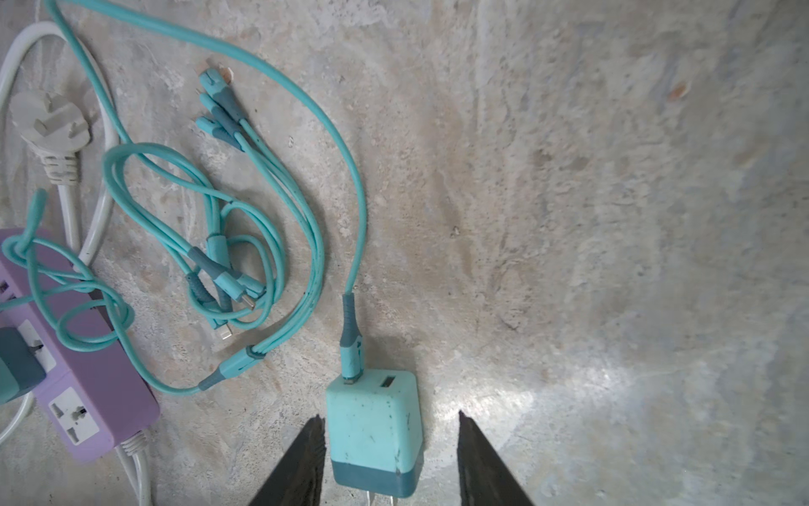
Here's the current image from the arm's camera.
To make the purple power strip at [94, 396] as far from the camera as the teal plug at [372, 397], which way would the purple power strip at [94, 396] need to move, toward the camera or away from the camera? toward the camera
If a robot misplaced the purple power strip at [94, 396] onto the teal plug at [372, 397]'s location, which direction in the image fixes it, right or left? left
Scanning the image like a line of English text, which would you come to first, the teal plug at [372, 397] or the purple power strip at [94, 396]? the purple power strip
